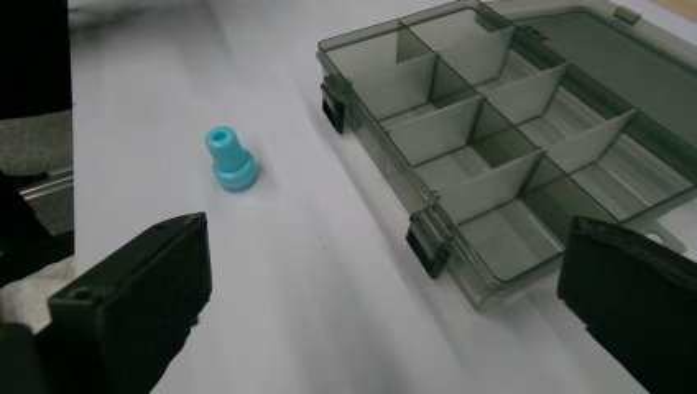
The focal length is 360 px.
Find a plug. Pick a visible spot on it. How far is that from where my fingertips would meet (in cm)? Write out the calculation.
Where the fingertips would meet: pixel (376, 217), depth ≈ 11.2 cm
Plug: pixel (229, 158), depth ≈ 20.8 cm
Forward = object depth - fingertip depth = 20.8 - 11.2 = 9.6 cm
Right of the fingertips ≈ -7.8 cm
Down from the fingertips ≈ -2.9 cm
Straight-line distance = √(forward² + right² + down²) = √(9.6² + (-7.8)² + (-2.9)²) = 12.7 cm
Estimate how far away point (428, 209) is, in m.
0.169
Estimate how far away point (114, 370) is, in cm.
5.6
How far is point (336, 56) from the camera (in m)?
0.254
